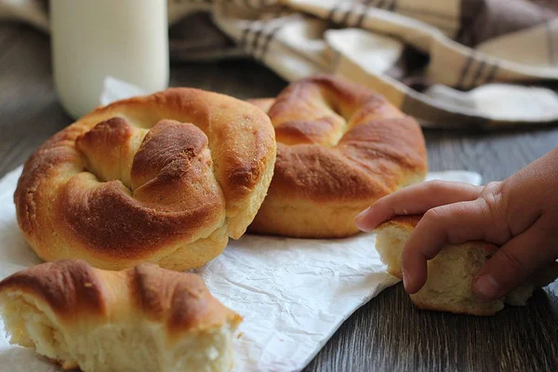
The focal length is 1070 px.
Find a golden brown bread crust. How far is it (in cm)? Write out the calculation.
Location: (148, 181)
Endpoints: (18, 217), (274, 146)
Apparent span = √((274 - 18)² + (217 - 146)²) = 266 px
Actual span ≈ 11.0 cm
Depth = focal length · actual span / apparent span = 1070 · 11.0 / 266 = 44.2 cm
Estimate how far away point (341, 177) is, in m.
0.47
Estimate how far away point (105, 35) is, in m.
0.57
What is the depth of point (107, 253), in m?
0.42
